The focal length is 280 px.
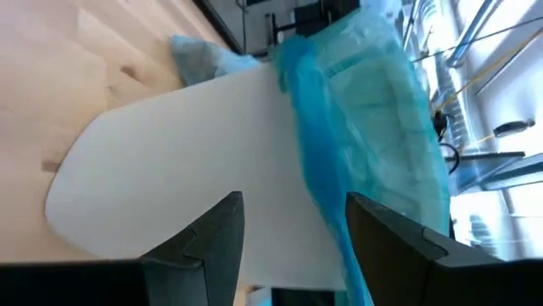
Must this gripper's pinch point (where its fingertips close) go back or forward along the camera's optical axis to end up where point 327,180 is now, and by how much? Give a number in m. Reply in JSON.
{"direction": "forward", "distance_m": 0.032}

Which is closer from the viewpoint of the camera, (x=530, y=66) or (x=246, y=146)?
(x=246, y=146)

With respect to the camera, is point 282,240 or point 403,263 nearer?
point 403,263

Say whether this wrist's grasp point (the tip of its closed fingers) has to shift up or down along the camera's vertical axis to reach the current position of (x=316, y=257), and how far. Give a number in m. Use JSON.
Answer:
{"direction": "down", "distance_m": 0.042}

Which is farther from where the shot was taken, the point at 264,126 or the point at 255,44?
the point at 255,44

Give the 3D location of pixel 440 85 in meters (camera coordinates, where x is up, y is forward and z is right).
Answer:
(1.015, 3.907, 2.393)

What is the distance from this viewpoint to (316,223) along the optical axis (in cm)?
16.2

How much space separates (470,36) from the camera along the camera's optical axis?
11.788 feet

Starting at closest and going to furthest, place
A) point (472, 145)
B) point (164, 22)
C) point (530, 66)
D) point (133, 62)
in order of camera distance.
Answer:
point (133, 62)
point (164, 22)
point (530, 66)
point (472, 145)

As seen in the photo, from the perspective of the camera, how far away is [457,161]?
2.911 feet

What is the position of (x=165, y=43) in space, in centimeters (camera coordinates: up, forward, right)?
(17.3, 42.1, -16.8)

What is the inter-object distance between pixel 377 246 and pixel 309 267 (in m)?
0.098

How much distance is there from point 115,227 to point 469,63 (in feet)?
15.467

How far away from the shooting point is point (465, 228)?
11.027ft

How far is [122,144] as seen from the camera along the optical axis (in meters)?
0.231

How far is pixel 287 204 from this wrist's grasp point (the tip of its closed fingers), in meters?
0.058

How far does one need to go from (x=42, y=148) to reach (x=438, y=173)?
30.1 cm

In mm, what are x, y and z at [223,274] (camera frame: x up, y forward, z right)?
(-32, 73, -13)

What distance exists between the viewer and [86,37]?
11.37 inches

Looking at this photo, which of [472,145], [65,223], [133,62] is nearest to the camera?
[65,223]

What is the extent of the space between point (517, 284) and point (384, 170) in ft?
0.393

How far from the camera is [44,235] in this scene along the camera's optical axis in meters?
0.228

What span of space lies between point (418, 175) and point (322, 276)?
0.269 feet

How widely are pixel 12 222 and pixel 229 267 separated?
228mm

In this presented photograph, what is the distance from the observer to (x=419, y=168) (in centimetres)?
14.9

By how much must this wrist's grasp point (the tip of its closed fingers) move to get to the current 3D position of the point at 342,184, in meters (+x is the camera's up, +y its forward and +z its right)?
(0.004, 0.032, 0.025)

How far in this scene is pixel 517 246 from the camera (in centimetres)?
304.3
